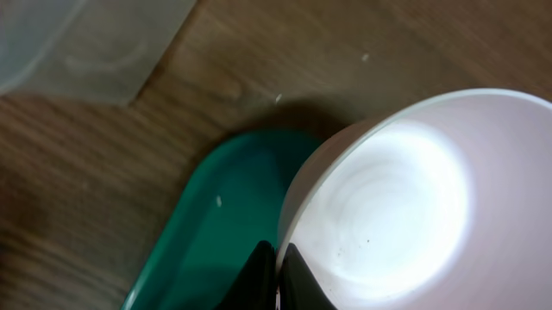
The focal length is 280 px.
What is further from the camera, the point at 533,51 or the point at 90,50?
the point at 533,51

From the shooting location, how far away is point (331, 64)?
0.542 feet

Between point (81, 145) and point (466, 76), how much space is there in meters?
0.23

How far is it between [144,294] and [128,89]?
10.6cm

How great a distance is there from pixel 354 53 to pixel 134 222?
0.16m

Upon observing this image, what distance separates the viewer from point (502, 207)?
4.46 inches

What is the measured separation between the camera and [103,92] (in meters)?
0.14

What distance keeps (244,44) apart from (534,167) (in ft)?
0.47

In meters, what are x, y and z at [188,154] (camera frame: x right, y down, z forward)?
(-0.048, -0.001, 0.153)

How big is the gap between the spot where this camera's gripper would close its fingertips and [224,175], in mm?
66

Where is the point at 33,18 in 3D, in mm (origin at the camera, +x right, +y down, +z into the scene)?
(-121, -68, 138)

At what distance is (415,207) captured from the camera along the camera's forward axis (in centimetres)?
12.1

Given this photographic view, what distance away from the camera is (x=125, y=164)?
148 mm

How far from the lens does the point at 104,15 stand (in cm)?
14.3

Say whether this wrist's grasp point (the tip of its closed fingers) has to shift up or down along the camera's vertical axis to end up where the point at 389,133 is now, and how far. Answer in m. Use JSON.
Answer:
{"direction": "up", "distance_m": 0.042}

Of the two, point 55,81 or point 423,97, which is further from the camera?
point 423,97

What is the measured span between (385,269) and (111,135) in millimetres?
150

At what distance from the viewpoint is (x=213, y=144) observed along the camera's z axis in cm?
15.5

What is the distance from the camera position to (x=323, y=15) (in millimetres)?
163

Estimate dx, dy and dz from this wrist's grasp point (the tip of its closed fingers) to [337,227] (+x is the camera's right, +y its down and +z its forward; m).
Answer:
(0.026, -0.004, 0.021)

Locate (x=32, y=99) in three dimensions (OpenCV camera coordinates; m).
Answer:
(-0.123, -0.029, 0.139)

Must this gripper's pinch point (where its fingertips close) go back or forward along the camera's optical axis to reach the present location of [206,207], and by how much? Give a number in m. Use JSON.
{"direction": "forward", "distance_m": 0.053}

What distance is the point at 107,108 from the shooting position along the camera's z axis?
0.14 meters

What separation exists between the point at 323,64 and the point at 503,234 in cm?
12.0
